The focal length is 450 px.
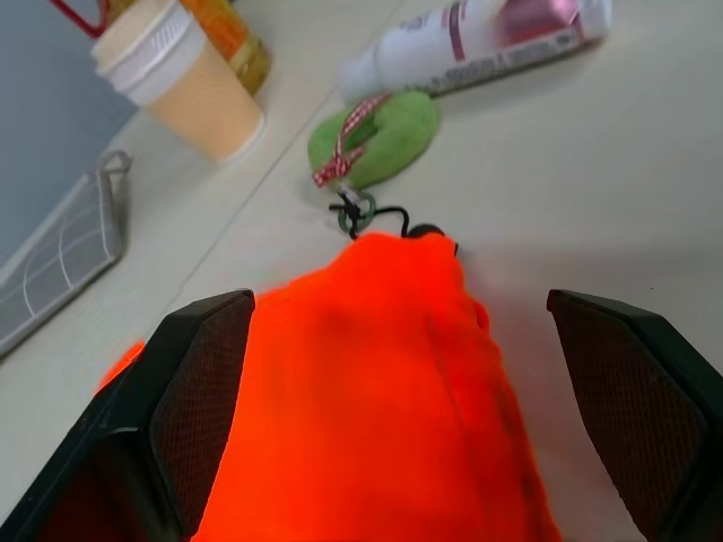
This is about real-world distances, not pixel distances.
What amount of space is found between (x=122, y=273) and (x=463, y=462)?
318mm

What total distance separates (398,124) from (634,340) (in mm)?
178

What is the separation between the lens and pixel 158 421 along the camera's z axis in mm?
60

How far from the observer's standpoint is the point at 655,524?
0.07 meters

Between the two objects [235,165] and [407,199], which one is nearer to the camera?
[407,199]

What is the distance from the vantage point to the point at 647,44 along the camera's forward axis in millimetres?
182

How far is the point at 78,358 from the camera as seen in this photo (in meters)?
0.31

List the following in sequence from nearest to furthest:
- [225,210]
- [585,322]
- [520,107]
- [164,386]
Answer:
1. [164,386]
2. [585,322]
3. [520,107]
4. [225,210]

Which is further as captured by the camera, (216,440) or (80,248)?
(80,248)

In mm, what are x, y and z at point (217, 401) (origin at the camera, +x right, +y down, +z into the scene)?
(-26, 23, 80)

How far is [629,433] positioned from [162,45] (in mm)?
310

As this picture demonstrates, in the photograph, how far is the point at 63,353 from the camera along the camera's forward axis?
32.7 cm

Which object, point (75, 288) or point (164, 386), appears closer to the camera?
point (164, 386)

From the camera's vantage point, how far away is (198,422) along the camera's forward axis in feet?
0.23

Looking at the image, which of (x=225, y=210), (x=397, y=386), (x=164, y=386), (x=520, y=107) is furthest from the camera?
(x=225, y=210)

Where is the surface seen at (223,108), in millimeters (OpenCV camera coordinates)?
(-100, -118, 320)

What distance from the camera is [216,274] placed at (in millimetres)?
269

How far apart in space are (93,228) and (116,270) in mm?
44

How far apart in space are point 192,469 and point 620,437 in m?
0.07

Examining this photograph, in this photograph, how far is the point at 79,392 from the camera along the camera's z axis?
0.929 ft

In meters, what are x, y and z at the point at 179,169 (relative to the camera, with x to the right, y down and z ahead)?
(-0.163, -0.092, 0.396)

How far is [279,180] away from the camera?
0.945 feet

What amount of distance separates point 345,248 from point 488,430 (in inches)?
4.30
